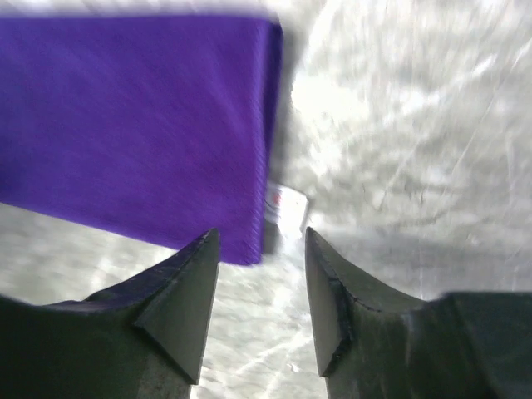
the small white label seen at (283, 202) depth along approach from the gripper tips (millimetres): 43
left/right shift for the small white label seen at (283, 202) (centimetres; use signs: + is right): +1.1
